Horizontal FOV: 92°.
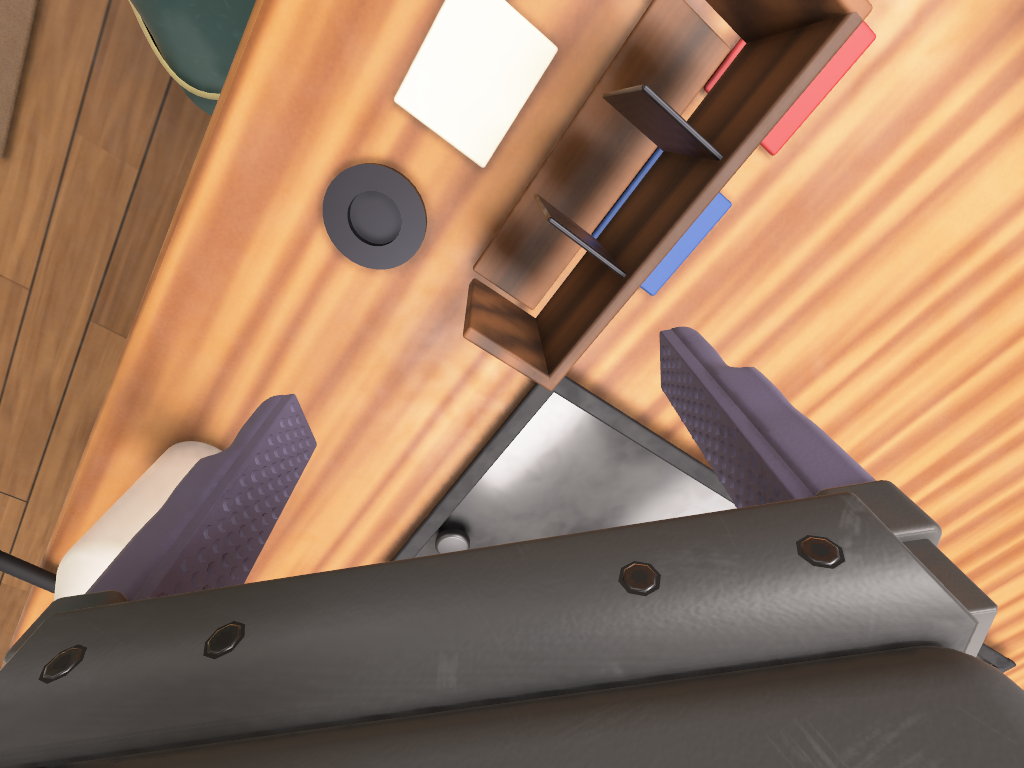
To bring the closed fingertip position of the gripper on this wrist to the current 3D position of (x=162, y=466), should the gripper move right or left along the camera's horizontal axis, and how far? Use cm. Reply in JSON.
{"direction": "left", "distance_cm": 29.2}

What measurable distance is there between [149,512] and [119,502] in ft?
0.10

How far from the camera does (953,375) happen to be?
0.46 metres

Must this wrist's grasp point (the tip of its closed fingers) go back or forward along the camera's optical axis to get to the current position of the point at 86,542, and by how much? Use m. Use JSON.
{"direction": "forward", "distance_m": 0.196}

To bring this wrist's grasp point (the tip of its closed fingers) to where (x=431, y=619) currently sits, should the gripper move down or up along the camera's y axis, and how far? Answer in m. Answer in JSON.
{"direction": "down", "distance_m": 0.026}

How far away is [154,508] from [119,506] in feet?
0.08

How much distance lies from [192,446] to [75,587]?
0.474 ft

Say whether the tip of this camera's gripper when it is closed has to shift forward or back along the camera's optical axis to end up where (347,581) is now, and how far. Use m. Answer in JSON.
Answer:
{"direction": "back", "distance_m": 0.088}

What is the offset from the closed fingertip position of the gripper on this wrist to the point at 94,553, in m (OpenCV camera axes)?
(-0.281, 0.116, 0.190)

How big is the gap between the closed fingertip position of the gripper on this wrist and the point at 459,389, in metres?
0.30

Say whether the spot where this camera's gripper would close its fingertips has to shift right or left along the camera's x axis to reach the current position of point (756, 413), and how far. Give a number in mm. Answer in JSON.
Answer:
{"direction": "right", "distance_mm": 60}

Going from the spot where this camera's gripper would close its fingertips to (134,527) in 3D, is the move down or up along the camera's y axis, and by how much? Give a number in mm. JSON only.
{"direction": "down", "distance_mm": 105}

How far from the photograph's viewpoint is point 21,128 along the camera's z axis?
3.582 feet

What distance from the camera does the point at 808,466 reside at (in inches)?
3.35

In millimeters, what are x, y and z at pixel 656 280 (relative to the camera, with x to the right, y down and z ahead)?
(118, -85, 401)

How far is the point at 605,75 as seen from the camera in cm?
32.6

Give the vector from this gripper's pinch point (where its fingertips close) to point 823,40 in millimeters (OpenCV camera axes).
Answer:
(143, -149, 58)

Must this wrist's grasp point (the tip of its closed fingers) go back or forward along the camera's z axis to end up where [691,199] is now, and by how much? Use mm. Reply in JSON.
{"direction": "forward", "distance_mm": 88}

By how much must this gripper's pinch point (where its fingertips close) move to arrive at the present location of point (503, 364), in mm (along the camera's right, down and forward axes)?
(2, -19, 285)

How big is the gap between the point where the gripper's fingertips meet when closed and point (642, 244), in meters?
0.16
